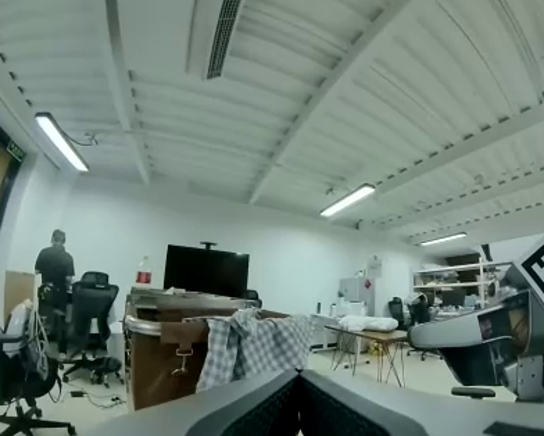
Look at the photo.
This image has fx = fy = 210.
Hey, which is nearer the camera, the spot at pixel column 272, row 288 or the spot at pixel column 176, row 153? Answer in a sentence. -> In the comparison between the spot at pixel column 272, row 288 and the spot at pixel column 176, row 153, the closer to the camera is the spot at pixel column 176, row 153.
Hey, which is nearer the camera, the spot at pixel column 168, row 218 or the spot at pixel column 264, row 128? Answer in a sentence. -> In the comparison between the spot at pixel column 168, row 218 and the spot at pixel column 264, row 128, the closer to the camera is the spot at pixel column 264, row 128.
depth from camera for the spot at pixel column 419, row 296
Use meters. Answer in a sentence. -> The camera is separated from the spot at pixel column 419, row 296 by 2.93 metres.
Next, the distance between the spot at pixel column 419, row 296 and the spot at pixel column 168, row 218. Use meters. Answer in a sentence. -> Taking depth into account, the spot at pixel column 419, row 296 and the spot at pixel column 168, row 218 are 4.58 metres apart.
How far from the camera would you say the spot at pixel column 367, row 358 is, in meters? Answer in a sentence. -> Measured from the camera, the spot at pixel column 367, row 358 is 2.77 metres away.
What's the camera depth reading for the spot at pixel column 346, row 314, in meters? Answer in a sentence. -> From where the picture was taken, the spot at pixel column 346, row 314 is about 3.04 metres away.
